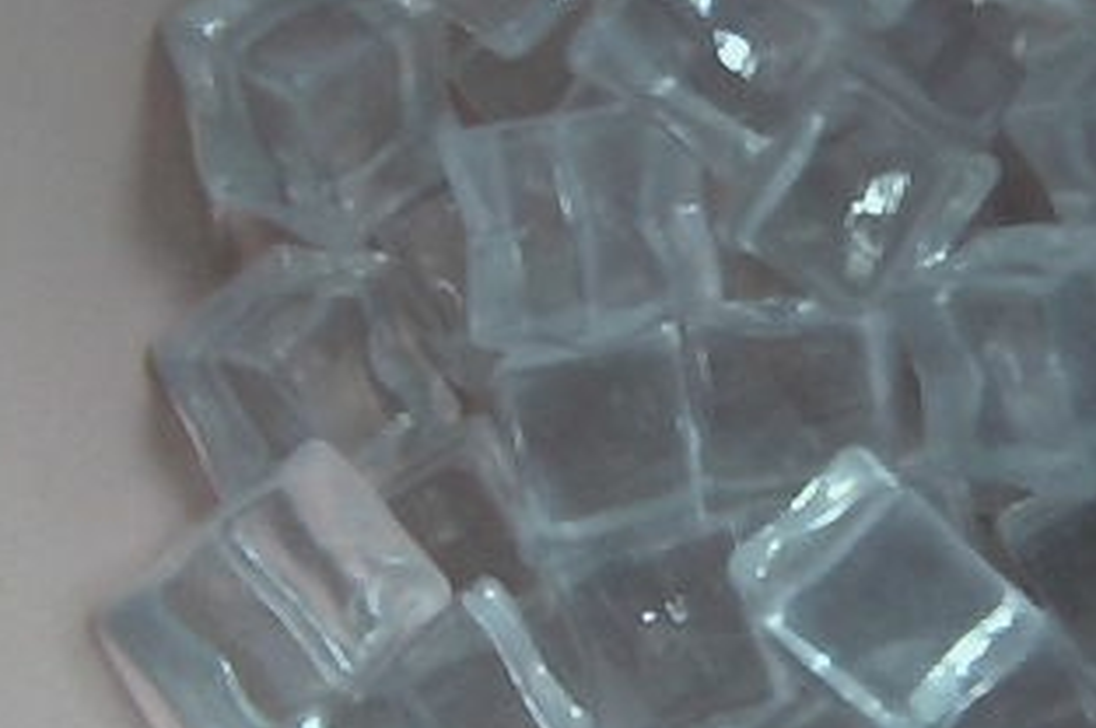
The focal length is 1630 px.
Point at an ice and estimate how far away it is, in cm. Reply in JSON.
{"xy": [299, 586], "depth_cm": 16.4}
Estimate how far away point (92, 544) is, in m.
0.165
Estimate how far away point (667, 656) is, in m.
0.172
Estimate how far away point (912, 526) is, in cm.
16.6
